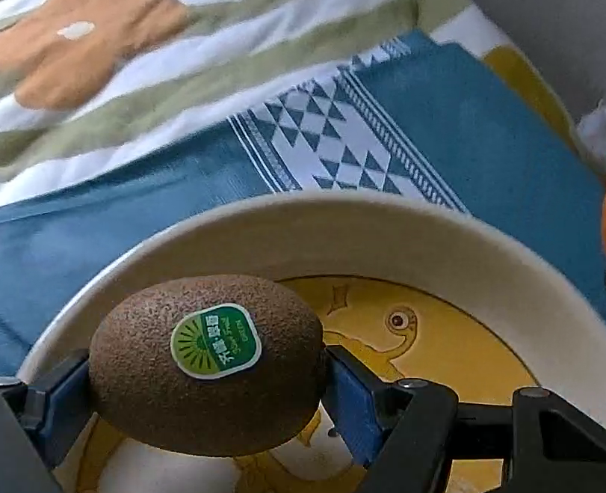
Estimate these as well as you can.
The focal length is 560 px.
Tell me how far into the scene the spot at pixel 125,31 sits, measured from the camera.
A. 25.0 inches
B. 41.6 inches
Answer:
A
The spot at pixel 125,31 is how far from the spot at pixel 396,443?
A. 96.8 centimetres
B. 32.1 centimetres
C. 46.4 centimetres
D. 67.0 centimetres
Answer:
D
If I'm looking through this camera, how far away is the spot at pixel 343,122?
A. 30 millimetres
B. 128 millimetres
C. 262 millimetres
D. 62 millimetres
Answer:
C
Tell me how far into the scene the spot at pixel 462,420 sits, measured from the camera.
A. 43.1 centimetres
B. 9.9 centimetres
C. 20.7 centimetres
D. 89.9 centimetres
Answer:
B
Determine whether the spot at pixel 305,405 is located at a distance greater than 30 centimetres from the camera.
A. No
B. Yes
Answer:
A
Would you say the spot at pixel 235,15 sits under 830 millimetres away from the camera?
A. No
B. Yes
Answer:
B
